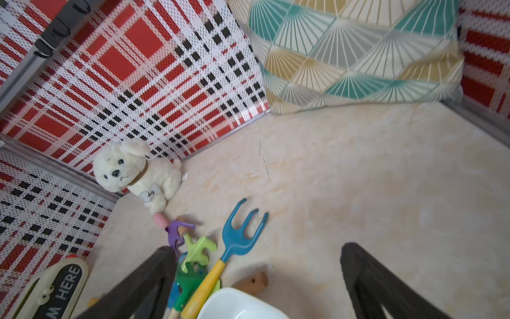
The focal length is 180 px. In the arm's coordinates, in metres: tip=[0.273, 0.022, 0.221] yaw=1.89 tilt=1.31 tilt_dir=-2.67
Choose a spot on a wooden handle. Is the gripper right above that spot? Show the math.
Wooden handle: pixel (252, 285)
Going straight down, the gripper lands at: (343, 316)
Offset right in the picture ~ -0.114 m
Offset up in the picture ~ 0.037 m
Picture right, in the arm's axes = (cos(yaw), sin(yaw)) = (cos(1.89), sin(1.89)) = (-0.314, 0.949)
Picture up, in the arm's axes = (-sin(yaw), cos(yaw)) = (-0.949, -0.314)
Move = offset right * picture right + offset up * picture up = -0.114 * (-0.314, 0.949) + 0.037 * (-0.949, -0.314) = (0.001, -0.120) m
Target = tip + move = (0.273, 0.022) + (0.001, -0.120) = (0.274, -0.098) m
Distance to move = sqrt(0.001**2 + (-0.120)**2) = 0.120 m
Lined up (within 0.02 m)? 0.120 >= 0.02, so no
